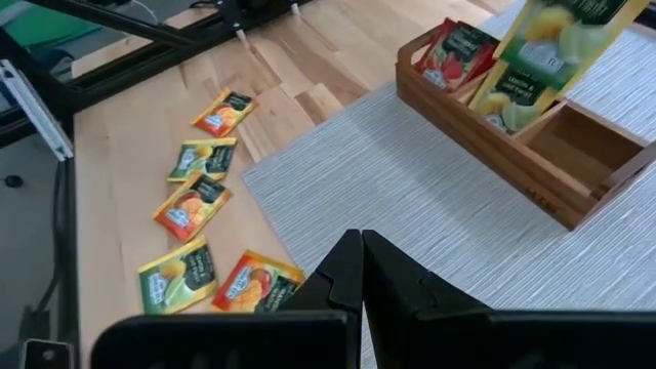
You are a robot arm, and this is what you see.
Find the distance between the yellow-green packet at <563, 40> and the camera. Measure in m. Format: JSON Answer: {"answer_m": 0.253}
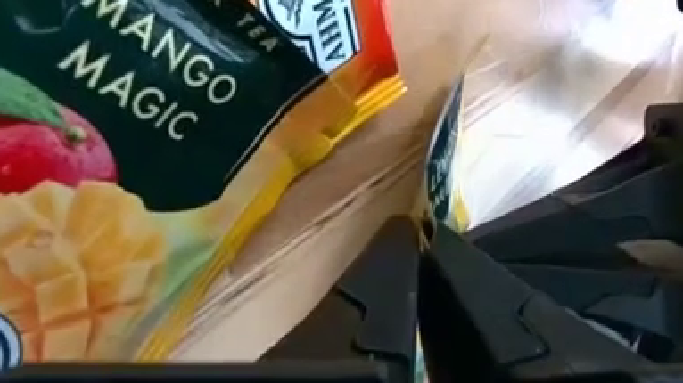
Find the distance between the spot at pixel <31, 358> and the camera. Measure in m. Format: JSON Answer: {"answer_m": 0.077}
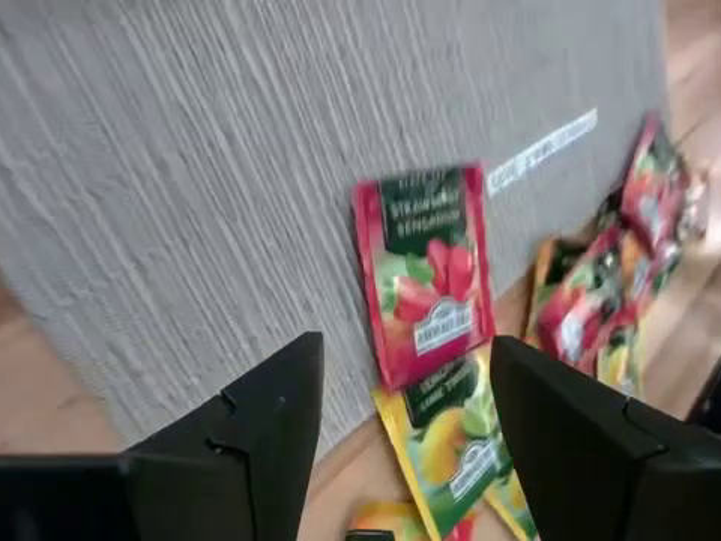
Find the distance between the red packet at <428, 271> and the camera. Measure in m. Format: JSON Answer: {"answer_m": 0.186}
